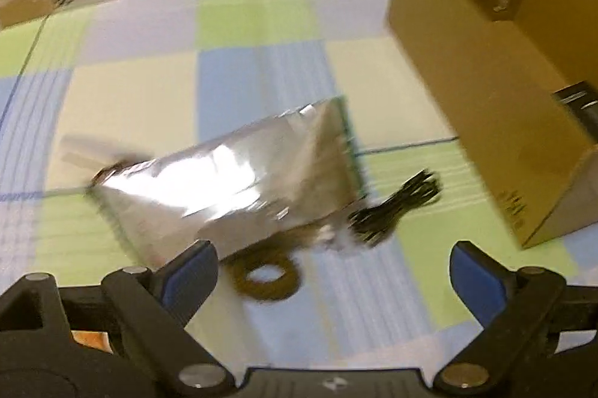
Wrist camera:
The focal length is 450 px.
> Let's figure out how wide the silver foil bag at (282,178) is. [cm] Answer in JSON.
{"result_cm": 7.7}
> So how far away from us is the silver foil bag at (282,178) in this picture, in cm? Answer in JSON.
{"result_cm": 30.7}
